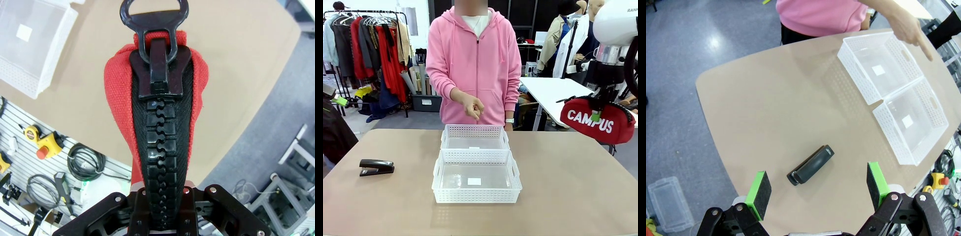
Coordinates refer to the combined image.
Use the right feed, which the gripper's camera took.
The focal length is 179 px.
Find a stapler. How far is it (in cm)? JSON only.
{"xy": [811, 170], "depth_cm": 37.3}
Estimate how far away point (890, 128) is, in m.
0.479
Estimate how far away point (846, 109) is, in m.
0.501
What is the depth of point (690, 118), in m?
1.188
